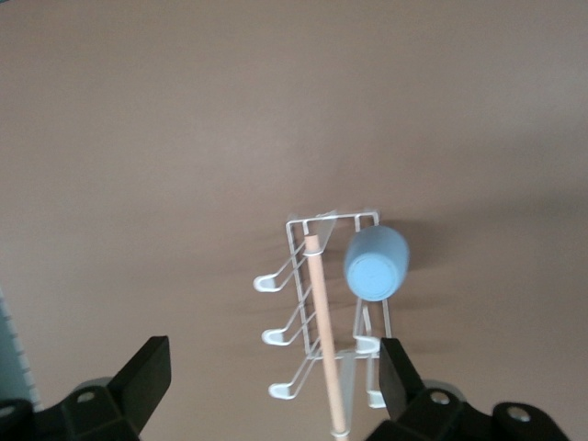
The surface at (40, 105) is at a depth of 588 mm.
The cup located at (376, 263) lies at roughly 364 mm from the camera.
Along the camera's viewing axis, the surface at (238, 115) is 523 mm out.
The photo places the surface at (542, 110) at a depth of 443 mm.
